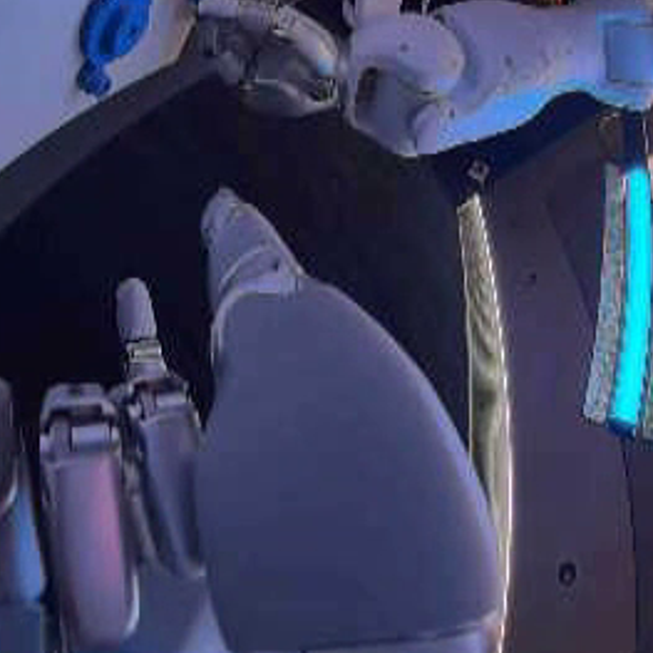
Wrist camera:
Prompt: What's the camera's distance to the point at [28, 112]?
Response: 0.141 m.

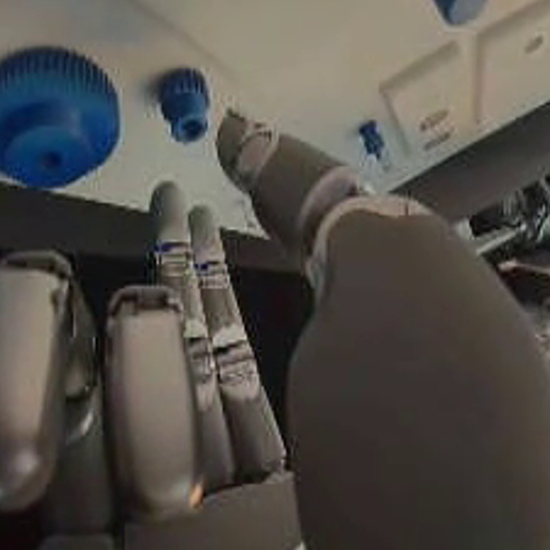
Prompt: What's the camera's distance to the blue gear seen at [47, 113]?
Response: 0.098 m.

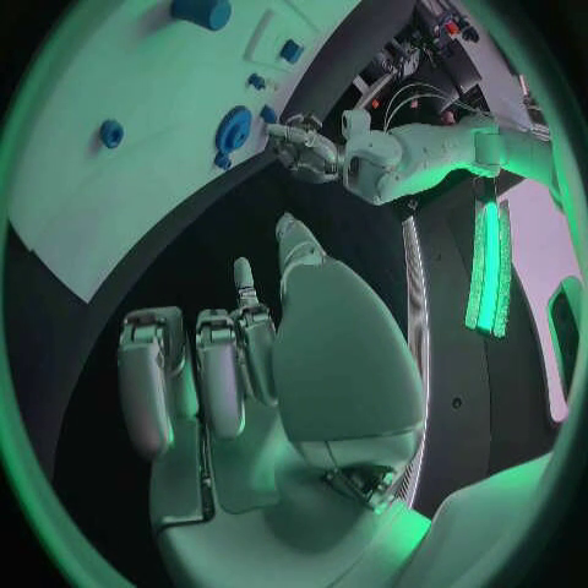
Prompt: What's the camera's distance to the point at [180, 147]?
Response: 0.129 m.

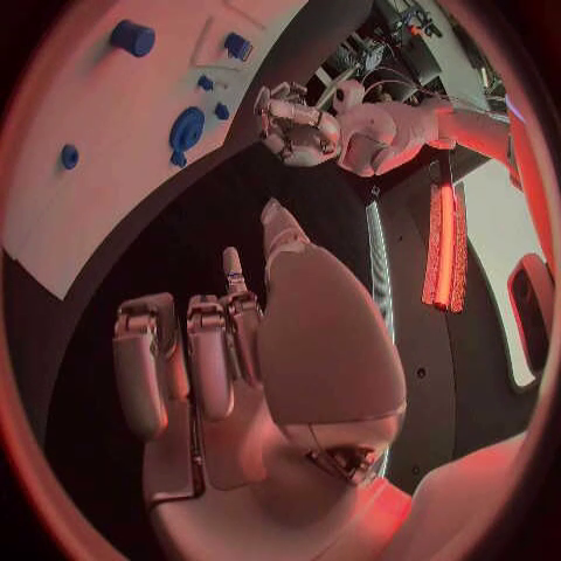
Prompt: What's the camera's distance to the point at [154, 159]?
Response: 0.157 m.

